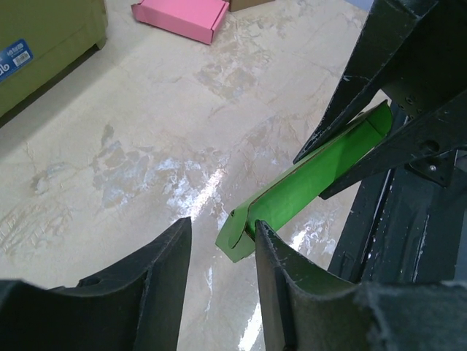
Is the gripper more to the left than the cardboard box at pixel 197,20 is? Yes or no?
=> no
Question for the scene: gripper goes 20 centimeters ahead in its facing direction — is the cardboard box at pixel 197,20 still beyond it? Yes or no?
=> yes
